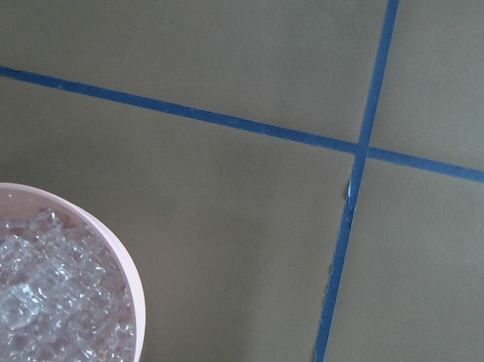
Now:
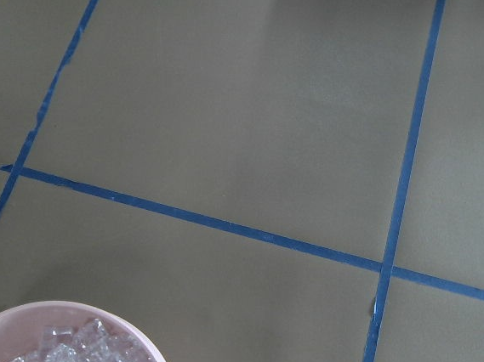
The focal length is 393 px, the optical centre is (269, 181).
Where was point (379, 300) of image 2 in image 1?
[354, 182]
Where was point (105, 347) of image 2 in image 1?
[62, 238]
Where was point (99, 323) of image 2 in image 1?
[52, 214]
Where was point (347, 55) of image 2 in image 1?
out of view
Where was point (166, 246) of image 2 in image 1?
[123, 135]
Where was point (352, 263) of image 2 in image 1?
[325, 146]
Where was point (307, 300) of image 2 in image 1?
[277, 186]
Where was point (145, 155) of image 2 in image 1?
[92, 37]
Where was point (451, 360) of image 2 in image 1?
[428, 240]
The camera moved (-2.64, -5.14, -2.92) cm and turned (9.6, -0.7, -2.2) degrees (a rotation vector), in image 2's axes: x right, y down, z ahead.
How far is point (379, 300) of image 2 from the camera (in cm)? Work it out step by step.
Same point in image 1: (354, 182)
Lens distortion: small
Corrected for the turn = (354, 182) rotated by (-9.6, 0.7, 2.2) degrees = (359, 252)
Parallax in y = 252 − 300 = -48 px
Pixels from centre = 252 − 181 = 71 px
Depth = (focal length × move down − pixels from centre × move ahead) / parallax = (393 × (-5.14) − 71 × (-2.92)) / (-48) = (-2020.02 − (-207.32)) / (-48) = -1812.7 / (-48) = 37.8 cm
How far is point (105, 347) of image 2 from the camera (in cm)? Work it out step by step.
Same point in image 1: (62, 238)
Lens distortion: small
Corrected for the turn = (62, 238) rotated by (-9.6, 0.7, 2.2) degrees = (57, 299)
Parallax in x = 57 − 105 = -48 px
Pixels from centre = 57 − 269 = -212 px
Depth = (focal length × move right − pixels from centre × move ahead) / parallax = (393 × (-2.64) − (-212) × (-2.92)) / (-48) = (-1037.52 − 619.04) / (-48) = -1656.56 / (-48) = 34.5 cm
